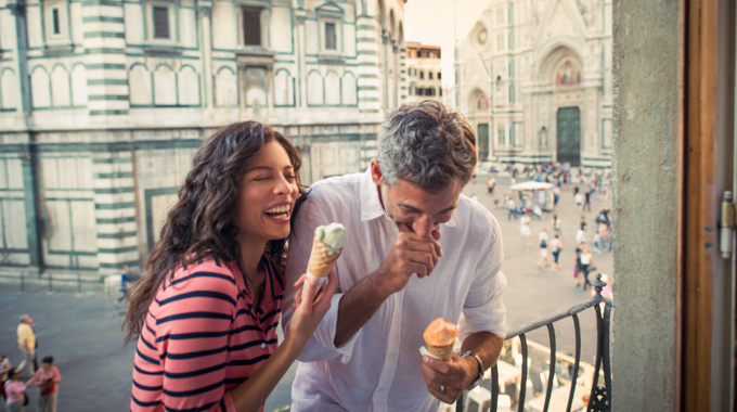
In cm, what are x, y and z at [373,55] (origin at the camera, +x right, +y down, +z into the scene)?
(15, -464, 1606)

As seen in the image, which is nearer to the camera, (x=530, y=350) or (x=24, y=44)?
(x=530, y=350)

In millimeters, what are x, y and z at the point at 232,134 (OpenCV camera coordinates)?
(-490, -256, 1875)

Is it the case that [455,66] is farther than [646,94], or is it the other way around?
[455,66]

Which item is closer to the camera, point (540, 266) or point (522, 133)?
point (540, 266)

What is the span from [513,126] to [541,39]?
6.30 meters

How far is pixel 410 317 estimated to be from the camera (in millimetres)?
2035

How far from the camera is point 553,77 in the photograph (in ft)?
119

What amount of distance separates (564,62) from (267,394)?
3804 cm

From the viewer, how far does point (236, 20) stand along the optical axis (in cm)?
1397

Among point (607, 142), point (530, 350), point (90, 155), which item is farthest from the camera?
point (607, 142)

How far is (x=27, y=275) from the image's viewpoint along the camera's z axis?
13320mm

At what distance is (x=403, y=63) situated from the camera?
20047 millimetres

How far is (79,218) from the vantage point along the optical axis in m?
13.0

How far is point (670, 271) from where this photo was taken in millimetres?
1819

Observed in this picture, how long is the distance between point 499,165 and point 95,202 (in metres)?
30.9

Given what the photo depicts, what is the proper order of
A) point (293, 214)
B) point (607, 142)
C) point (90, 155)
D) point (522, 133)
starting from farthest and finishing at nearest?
point (522, 133)
point (607, 142)
point (90, 155)
point (293, 214)

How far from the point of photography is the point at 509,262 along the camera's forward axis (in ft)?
47.9

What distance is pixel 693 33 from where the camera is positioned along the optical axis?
1695 mm

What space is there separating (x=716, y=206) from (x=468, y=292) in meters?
0.94

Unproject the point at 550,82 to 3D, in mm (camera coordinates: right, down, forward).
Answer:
(12719, -8618, 36438)

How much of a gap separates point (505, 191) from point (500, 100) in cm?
1454

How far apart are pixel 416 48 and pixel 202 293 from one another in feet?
187
